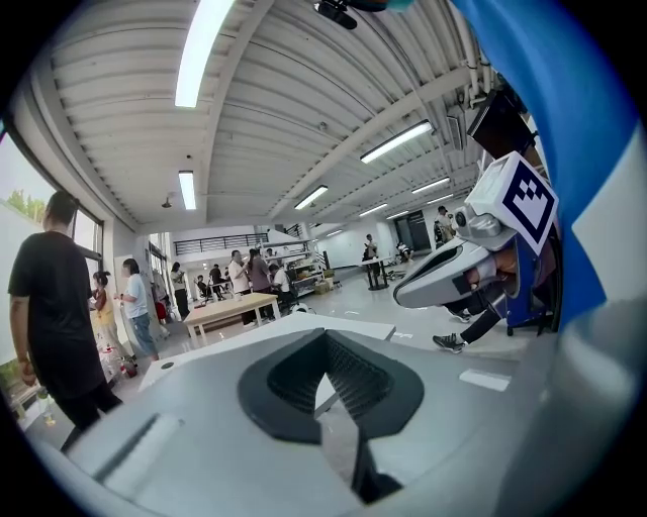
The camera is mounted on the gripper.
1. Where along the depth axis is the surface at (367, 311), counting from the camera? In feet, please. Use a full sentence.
From the lens, the surface at (367, 311) is about 8.6 ft away.
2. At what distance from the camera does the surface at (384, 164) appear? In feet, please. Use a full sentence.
The surface at (384, 164) is at a depth of 10.2 ft.
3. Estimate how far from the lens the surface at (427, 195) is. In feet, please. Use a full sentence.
Along the camera's viewing axis, the surface at (427, 195) is 15.3 ft out.
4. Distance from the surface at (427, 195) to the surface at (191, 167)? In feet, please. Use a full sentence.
A string stretched from the surface at (191, 167) to the surface at (427, 195) would measure 21.6 ft.
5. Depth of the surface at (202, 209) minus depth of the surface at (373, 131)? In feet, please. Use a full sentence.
The depth of the surface at (202, 209) exceeds that of the surface at (373, 131) by 3.4 ft.
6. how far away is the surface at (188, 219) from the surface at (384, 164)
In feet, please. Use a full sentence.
Between the surface at (384, 164) and the surface at (188, 219), the distance is 16.8 ft.
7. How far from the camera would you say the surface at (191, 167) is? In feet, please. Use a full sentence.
The depth of the surface at (191, 167) is 5.8 ft.
